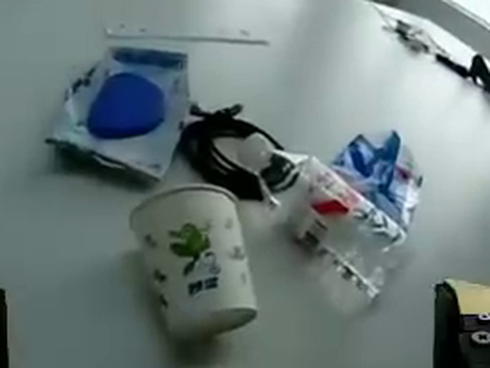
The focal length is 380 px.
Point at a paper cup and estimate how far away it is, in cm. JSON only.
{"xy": [185, 225], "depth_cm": 21.6}
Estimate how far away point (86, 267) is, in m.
0.237
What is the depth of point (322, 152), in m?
0.428
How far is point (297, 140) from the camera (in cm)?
43.5
